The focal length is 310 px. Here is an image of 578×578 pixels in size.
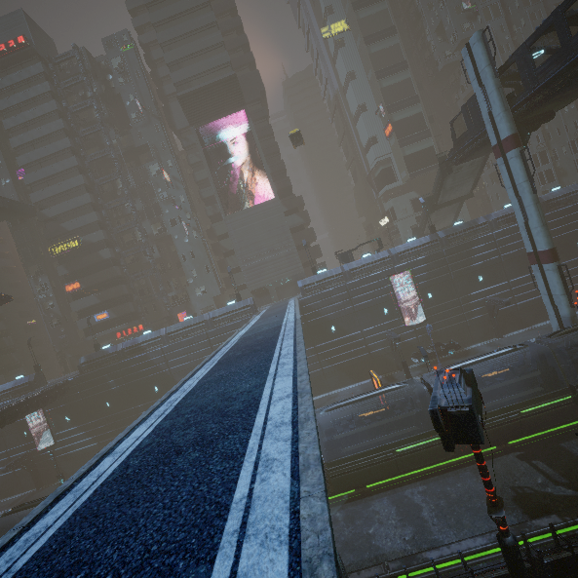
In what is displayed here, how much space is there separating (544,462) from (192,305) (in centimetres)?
4517

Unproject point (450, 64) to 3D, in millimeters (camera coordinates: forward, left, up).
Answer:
(58590, -29534, 41001)

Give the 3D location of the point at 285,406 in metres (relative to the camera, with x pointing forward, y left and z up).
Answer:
(5.92, 0.08, -2.26)

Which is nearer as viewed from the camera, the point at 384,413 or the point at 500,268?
the point at 384,413

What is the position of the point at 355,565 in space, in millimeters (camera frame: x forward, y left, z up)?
(16496, -3508, -14754)

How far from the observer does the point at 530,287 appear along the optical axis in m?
37.3

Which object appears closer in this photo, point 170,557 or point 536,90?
point 170,557

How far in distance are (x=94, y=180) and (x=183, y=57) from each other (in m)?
22.9

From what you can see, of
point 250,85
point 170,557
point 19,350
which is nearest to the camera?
point 170,557

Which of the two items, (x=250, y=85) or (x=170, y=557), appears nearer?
(x=170, y=557)

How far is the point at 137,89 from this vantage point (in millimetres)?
49978

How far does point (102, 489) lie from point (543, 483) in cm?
2284

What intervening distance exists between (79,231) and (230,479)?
2190 inches

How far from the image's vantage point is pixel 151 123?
50.1m

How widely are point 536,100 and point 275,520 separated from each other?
3029cm

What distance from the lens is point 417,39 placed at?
205 feet

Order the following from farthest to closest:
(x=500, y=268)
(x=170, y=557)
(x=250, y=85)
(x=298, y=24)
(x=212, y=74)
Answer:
(x=298, y=24) > (x=250, y=85) > (x=212, y=74) > (x=500, y=268) > (x=170, y=557)

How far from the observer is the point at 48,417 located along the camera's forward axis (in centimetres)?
3900

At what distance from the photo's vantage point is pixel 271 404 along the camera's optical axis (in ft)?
20.6

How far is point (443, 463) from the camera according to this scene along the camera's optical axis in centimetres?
2146

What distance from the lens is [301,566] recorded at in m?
2.47

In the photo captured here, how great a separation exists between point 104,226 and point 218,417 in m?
53.3

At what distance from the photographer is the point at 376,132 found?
5638 cm
